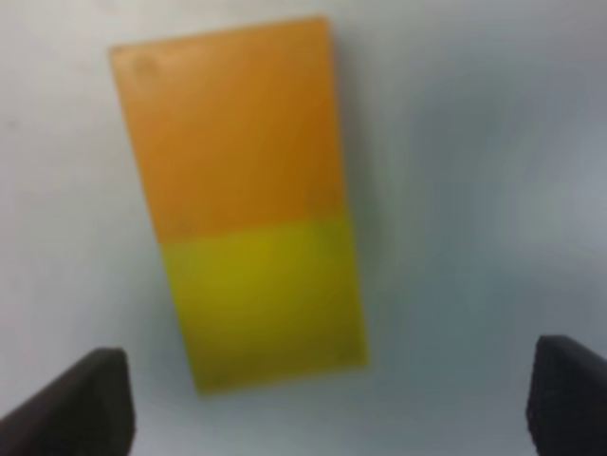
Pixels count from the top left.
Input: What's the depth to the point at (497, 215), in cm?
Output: 16.2 centimetres
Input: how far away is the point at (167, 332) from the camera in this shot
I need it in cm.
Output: 16.4 centimetres
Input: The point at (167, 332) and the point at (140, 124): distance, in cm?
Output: 6.7 centimetres
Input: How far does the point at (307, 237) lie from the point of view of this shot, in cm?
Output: 13.3 centimetres
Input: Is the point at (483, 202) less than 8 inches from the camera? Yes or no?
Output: Yes
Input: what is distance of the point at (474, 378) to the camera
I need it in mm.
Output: 177 millimetres
